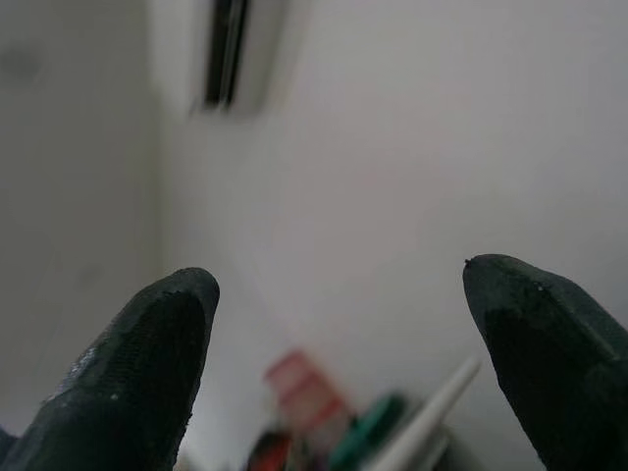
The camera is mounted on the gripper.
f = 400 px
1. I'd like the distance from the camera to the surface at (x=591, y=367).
6.1 cm
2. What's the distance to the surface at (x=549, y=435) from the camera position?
6.9 cm
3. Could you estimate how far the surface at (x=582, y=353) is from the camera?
6.3 cm
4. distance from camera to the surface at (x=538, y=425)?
7.2 cm
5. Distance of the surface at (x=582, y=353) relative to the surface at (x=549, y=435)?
1.7 cm
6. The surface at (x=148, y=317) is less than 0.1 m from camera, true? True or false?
True
